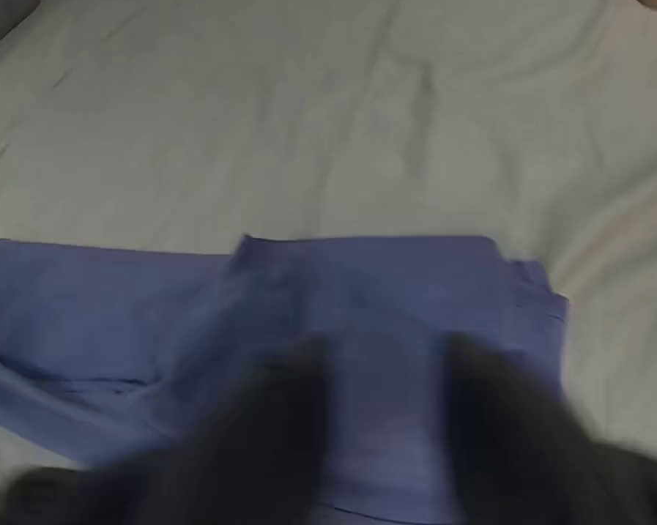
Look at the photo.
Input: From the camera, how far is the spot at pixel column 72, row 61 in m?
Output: About 0.578m
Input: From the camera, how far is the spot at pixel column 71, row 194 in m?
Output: About 0.387m
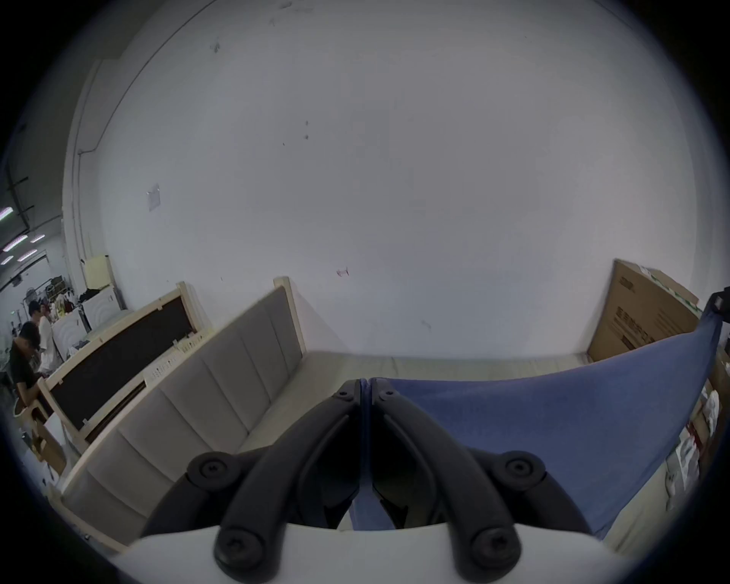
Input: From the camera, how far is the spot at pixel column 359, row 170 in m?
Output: About 0.683m
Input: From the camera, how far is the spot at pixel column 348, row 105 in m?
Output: About 0.581m
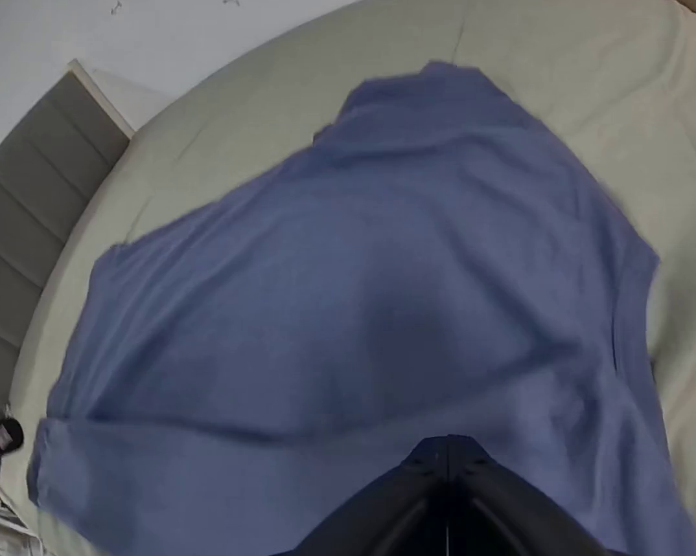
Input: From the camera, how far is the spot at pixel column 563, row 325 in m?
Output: About 0.167m
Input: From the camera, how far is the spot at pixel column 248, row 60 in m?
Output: About 0.857m
